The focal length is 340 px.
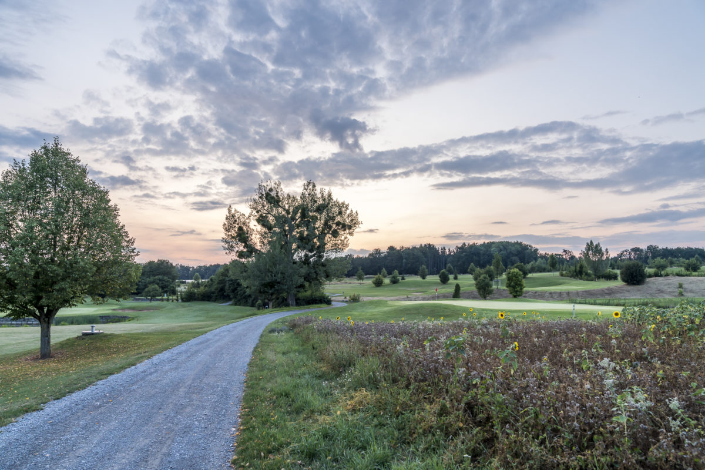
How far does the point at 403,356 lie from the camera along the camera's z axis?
680 centimetres

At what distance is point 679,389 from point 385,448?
3617 mm

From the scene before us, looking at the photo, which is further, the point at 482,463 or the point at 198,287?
the point at 198,287

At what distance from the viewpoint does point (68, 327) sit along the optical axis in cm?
2959

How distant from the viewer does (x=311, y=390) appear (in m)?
7.24

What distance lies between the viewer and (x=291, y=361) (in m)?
10.4

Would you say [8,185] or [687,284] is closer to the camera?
[8,185]

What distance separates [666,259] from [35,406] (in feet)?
346

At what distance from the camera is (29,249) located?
15156 millimetres

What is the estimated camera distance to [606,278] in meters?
63.7

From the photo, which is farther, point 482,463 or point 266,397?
point 266,397

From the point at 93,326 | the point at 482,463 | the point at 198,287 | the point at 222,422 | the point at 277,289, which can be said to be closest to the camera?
the point at 482,463

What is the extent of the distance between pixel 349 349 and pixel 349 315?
58.0 ft

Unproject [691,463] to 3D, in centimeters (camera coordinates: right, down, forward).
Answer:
(278, 188, 277)

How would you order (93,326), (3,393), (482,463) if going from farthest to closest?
(93,326) > (3,393) > (482,463)

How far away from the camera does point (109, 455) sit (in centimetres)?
509

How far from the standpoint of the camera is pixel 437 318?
20.6 m

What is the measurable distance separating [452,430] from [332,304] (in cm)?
4062

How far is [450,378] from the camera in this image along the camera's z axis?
5.28 metres

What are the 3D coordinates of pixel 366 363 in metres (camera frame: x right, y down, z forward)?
(0.30, 2.84, 7.43)

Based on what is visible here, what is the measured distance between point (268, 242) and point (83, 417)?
3439 centimetres

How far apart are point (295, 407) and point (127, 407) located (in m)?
3.75

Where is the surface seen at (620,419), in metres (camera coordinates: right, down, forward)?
(2.44, 1.68, 3.07)
